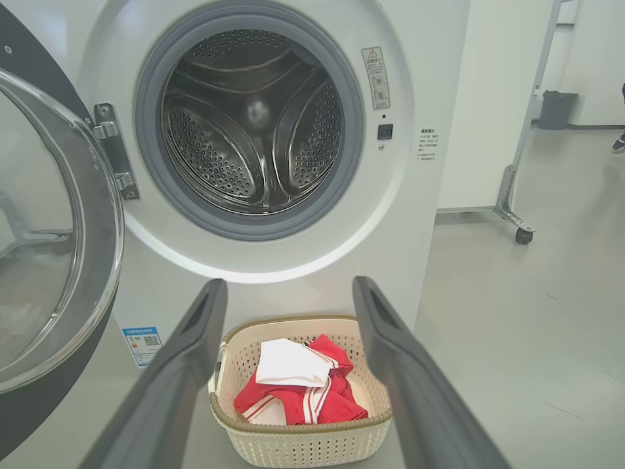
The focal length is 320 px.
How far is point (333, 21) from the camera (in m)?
0.410
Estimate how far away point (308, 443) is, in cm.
46.1
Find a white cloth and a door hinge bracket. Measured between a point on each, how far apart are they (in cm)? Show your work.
White cloth: pixel (291, 365), depth ≈ 54.4 cm
Door hinge bracket: pixel (107, 130), depth ≈ 45.7 cm
Offset across the image ≈ 45.5 cm
Depth offset = 54.4 − 45.7 = 8.7 cm
Distance = √(offset across the image² + depth offset²) = √(45.5² + 8.7²) = 46.3 cm
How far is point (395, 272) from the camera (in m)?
0.600
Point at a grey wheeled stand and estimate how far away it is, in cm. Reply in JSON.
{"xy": [504, 202], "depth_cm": 119.3}
